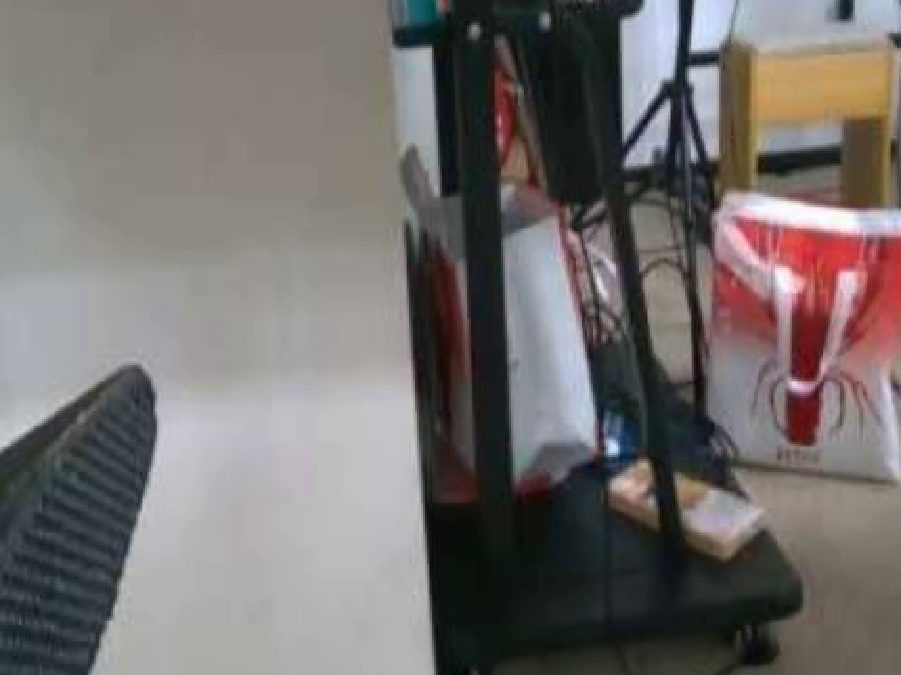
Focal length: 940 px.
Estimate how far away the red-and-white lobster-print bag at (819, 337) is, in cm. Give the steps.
Actual size ≈ 26.5 cm
Edge pixels: (712, 327), (900, 345)
Size in pixels = √((900 - 712)² + (345 - 327)²) = 189 px
Depth = focal length · actual size / size in pixels = 940 · 26.5 / 189 = 131.8 cm
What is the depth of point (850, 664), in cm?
108.0
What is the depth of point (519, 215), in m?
1.165
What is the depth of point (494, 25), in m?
0.954
